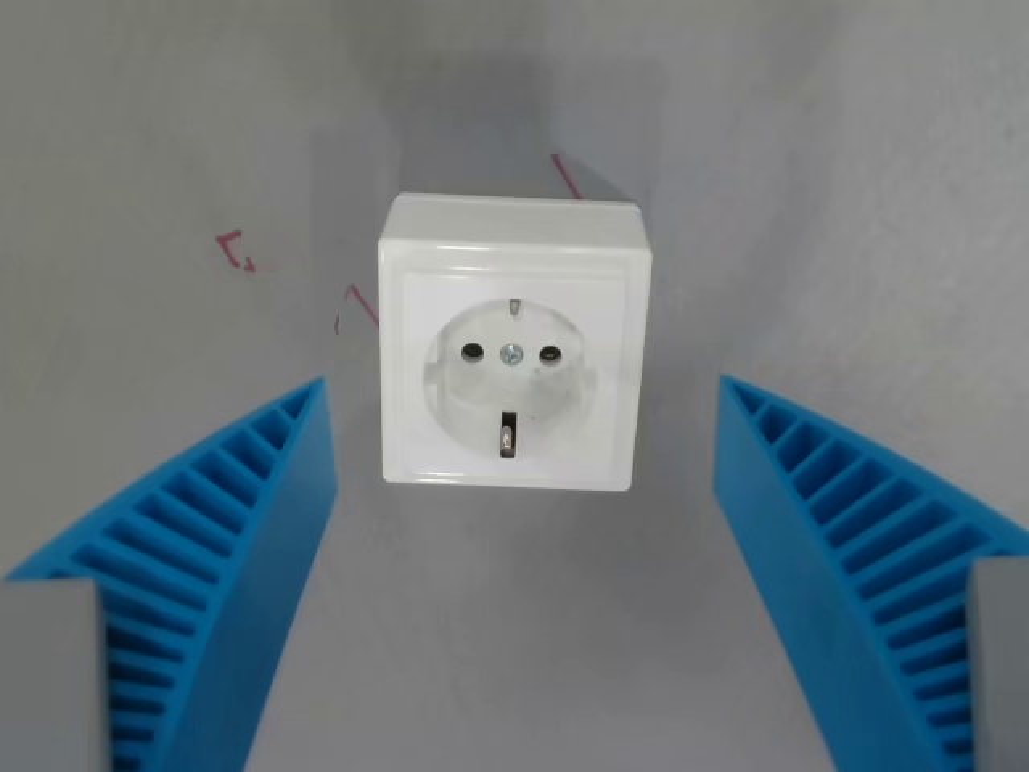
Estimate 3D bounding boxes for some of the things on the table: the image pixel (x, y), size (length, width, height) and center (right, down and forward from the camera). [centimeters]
1. white power socket: [512, 333]; [6.0, 5.9, 5.0]; [-0.1, -1.4, 24.1] cm

